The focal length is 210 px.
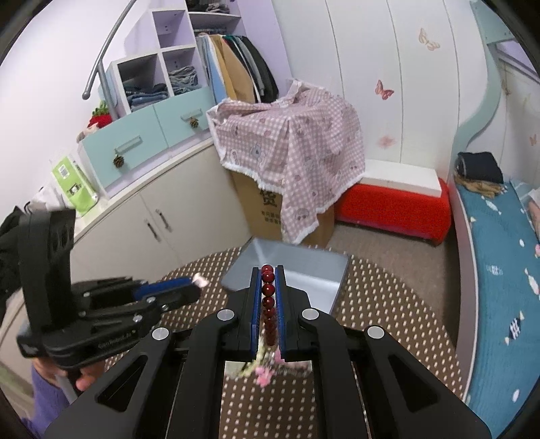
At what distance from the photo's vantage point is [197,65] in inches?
34.78

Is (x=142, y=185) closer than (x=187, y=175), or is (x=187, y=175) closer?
(x=142, y=185)

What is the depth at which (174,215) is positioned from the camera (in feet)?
2.93

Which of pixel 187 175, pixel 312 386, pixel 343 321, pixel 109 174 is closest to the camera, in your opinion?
pixel 312 386

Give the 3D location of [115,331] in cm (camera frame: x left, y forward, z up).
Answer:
(9.3, 9.1, -6.5)

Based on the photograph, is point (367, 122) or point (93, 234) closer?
point (93, 234)

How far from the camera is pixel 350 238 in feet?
4.27

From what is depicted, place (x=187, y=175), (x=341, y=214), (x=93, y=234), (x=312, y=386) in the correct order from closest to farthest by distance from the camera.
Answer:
(x=312, y=386) → (x=93, y=234) → (x=187, y=175) → (x=341, y=214)

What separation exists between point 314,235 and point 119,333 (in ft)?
3.71

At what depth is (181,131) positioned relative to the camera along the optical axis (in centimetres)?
92.1

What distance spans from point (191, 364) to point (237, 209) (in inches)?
47.42

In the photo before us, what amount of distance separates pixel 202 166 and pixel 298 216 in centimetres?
52.3

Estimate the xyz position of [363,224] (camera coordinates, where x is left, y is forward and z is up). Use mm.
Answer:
(-642, 1275, 4)

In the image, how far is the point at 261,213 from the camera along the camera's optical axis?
3.858ft

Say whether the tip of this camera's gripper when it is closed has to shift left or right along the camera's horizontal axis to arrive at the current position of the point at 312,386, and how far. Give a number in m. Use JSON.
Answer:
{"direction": "right", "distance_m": 0.052}

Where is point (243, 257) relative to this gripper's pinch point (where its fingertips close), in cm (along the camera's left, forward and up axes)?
(3.1, 15.3, -0.7)

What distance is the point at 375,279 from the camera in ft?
0.90

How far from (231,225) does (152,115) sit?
765 millimetres

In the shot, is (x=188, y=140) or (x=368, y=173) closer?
(x=188, y=140)

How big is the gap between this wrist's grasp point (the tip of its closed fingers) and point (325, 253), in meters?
0.15

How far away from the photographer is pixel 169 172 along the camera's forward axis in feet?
2.73

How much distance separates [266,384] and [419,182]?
1.25 metres

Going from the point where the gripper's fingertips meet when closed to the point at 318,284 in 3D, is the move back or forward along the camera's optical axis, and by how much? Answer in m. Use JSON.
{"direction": "forward", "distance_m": 0.091}

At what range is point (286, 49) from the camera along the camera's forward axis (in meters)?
1.07

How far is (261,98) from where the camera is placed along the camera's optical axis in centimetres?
117.6

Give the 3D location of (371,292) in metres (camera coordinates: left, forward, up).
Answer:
(-0.150, 0.260, -0.096)

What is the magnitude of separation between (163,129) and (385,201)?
1.25 m
